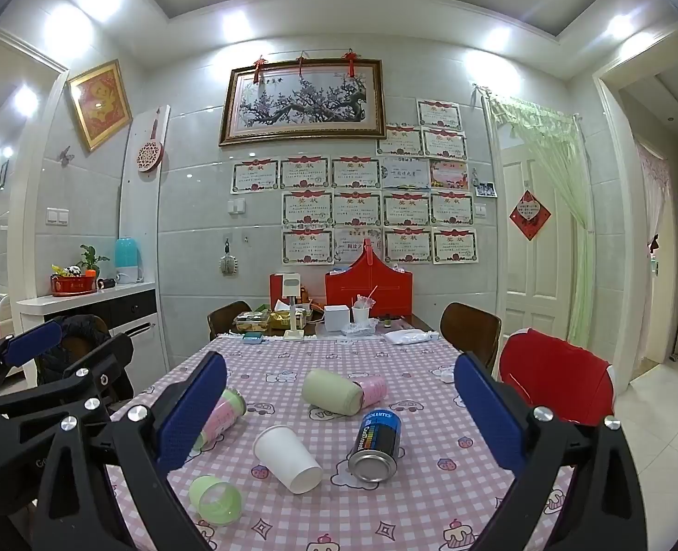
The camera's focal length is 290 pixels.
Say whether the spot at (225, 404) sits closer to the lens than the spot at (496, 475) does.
no
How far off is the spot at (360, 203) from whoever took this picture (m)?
1.48
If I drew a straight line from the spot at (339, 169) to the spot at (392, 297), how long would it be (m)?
0.73
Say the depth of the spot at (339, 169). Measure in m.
1.47
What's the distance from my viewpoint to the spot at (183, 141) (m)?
1.45
